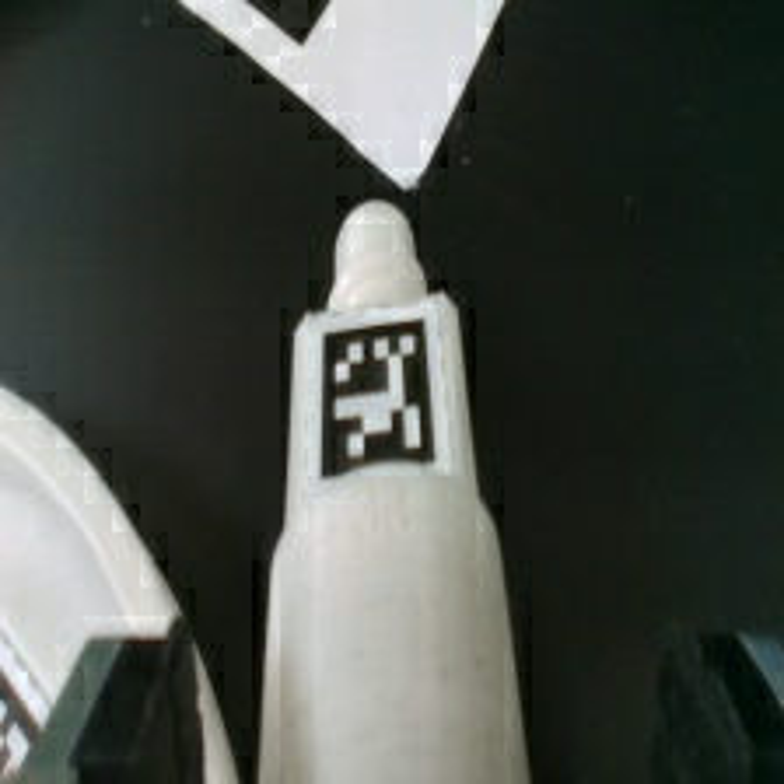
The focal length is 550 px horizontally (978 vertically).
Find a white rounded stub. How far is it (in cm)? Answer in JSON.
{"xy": [376, 264], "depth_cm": 12.0}
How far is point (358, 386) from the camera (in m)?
0.10
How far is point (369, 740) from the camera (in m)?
0.07
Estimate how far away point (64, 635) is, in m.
0.12
